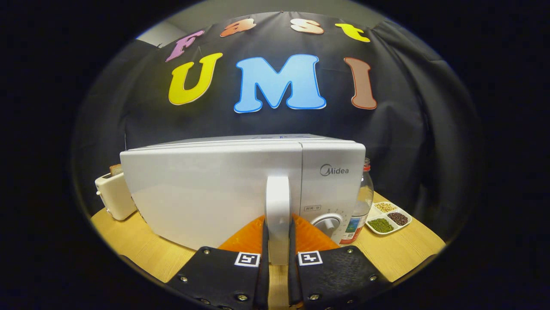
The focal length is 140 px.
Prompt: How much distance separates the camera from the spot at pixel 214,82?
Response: 45.4 cm

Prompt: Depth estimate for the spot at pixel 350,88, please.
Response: 43.6 cm

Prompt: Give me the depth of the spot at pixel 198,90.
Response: 45.7 cm

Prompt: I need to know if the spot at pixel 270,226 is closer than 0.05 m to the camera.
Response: no

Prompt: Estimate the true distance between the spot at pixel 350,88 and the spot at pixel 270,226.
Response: 59.1 cm

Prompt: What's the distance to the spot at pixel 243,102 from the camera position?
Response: 46.8 cm

